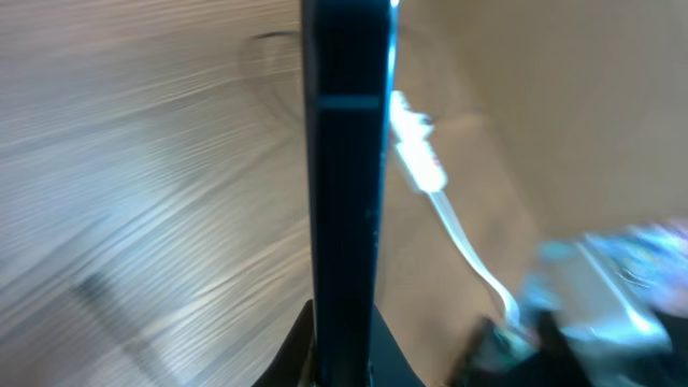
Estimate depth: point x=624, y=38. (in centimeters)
70.7 centimeters
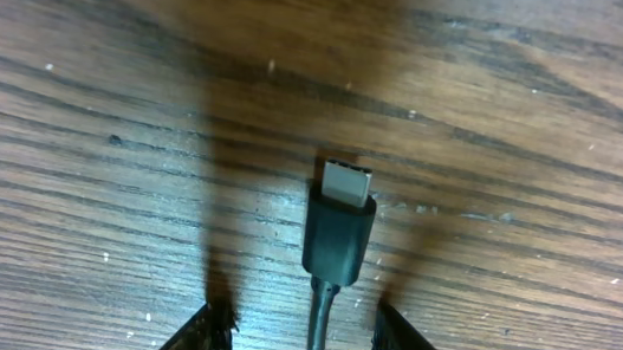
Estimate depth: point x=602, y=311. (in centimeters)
9.6 centimeters
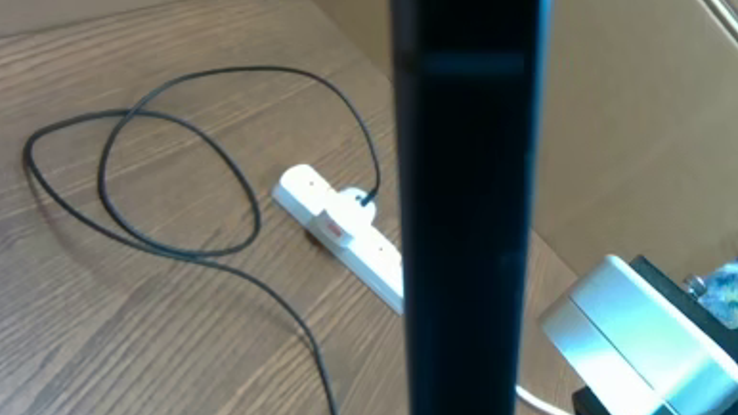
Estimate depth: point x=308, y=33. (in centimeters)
96.6 centimeters
